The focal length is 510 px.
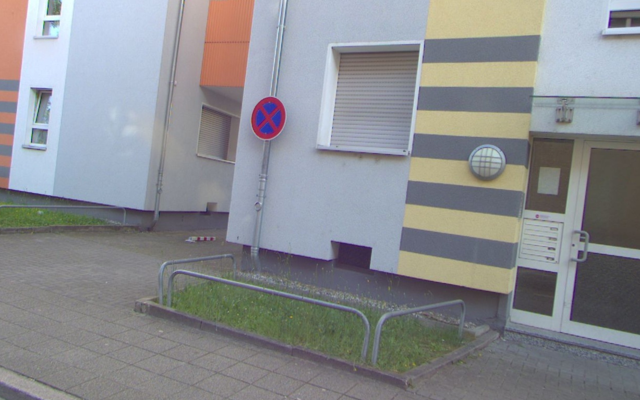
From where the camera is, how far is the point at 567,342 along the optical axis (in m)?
5.74

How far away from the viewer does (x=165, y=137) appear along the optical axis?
1169 centimetres

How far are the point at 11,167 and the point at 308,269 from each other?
10.2m

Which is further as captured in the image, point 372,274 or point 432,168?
point 372,274

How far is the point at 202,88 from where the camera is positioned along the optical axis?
13175 millimetres

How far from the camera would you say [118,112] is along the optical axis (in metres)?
11.9

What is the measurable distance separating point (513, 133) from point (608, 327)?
229 cm

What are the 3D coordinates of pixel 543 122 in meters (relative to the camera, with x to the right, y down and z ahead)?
(2.43, -0.82, 5.91)

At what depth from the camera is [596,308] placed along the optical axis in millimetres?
5947

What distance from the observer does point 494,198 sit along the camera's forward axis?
19.7ft

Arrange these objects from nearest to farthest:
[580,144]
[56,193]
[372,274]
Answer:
[580,144], [372,274], [56,193]

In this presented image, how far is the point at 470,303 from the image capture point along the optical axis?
6.22m

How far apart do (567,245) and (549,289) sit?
519 mm

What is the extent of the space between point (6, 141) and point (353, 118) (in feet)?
35.2

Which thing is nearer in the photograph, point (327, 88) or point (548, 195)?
point (548, 195)

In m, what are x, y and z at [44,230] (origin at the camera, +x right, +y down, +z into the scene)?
(-5.34, 0.58, 9.49)

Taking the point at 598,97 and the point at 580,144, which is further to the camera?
the point at 580,144

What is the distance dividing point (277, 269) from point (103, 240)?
4.40 m

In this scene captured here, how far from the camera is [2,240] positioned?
845cm

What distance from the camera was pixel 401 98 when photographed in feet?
22.4

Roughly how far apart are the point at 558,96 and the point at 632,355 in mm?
2696

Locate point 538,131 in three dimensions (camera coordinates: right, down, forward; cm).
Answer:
(239, -73, 593)

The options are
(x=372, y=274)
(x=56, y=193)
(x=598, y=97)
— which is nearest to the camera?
(x=598, y=97)
